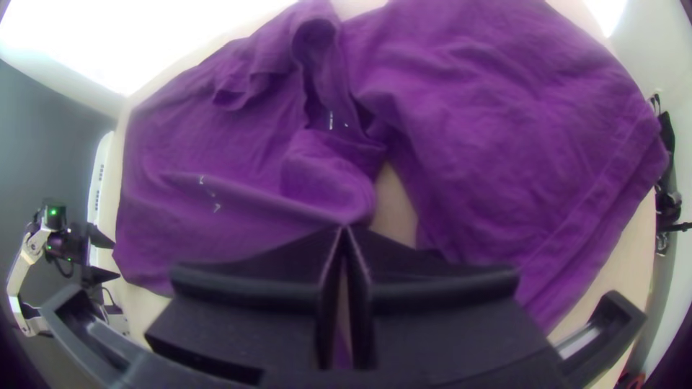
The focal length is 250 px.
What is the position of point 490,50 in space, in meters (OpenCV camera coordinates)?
(0.111, -0.089, 0.152)

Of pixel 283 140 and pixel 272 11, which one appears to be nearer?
pixel 283 140

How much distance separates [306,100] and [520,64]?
0.20 m

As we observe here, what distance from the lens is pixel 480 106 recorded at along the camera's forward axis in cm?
14.7

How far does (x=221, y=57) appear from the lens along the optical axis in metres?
0.33

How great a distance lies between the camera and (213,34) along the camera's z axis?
400 mm

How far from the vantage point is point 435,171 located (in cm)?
14.1

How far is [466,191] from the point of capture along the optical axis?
0.432ft

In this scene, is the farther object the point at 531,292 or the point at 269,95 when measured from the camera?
the point at 269,95

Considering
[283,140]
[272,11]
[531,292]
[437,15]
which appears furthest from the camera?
[272,11]

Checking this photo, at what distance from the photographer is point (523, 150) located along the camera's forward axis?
5.02 inches

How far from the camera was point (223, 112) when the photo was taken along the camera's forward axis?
0.29 meters

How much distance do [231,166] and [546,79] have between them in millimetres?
320

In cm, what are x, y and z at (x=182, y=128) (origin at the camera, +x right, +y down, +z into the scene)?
(-27.1, -6.0, 34.0)

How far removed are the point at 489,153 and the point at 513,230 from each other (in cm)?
4.9

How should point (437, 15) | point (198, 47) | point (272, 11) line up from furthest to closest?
point (198, 47) → point (272, 11) → point (437, 15)

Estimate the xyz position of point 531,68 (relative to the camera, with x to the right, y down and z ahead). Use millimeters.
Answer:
(139, -73, 137)

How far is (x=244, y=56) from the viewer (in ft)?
0.94

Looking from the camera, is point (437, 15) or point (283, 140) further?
point (283, 140)

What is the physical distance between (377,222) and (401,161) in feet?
0.18

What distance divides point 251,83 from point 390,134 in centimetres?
17.8

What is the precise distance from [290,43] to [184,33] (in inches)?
22.25

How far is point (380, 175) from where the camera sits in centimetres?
20.2
